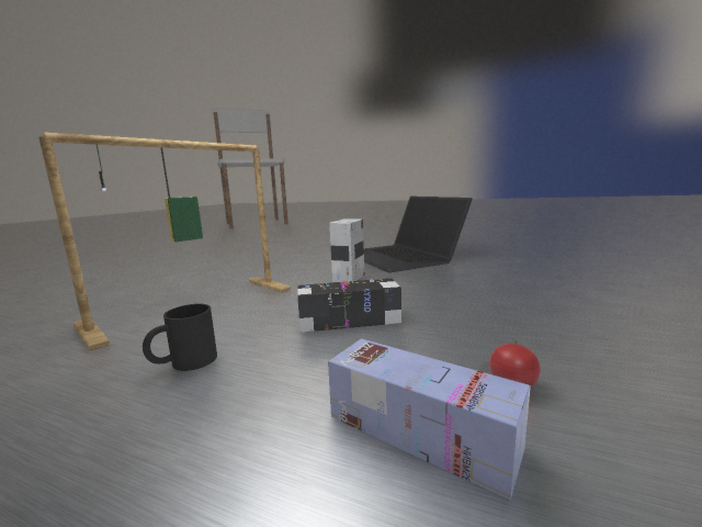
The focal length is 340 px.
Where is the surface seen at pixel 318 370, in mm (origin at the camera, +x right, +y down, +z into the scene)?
(-48, 157, 495)

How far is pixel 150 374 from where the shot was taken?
50.1 centimetres

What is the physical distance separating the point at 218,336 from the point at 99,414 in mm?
224

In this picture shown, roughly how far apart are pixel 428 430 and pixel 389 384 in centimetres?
5.3

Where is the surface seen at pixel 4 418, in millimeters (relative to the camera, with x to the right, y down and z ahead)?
(-425, 191, 414)

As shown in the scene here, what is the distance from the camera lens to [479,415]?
283 mm

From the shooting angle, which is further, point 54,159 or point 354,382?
point 54,159

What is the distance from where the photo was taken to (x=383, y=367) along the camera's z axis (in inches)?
14.17

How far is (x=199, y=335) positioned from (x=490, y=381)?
40.6cm

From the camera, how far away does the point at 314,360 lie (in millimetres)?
524

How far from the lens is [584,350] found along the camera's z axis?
1.713 ft

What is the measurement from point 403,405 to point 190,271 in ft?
3.29

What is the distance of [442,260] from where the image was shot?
109.6cm

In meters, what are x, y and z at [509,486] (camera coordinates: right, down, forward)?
(0.132, 0.186, 0.281)

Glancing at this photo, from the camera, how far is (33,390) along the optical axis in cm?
47.3

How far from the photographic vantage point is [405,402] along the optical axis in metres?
0.33

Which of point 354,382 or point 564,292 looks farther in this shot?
point 564,292

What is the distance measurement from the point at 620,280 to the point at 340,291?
74.6cm

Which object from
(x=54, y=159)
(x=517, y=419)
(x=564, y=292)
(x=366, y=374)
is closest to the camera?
(x=517, y=419)

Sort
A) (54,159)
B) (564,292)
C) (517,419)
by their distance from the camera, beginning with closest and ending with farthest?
(517,419) < (54,159) < (564,292)

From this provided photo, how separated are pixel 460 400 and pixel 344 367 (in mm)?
122

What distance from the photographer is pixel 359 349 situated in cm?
40.0

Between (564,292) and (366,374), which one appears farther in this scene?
(564,292)
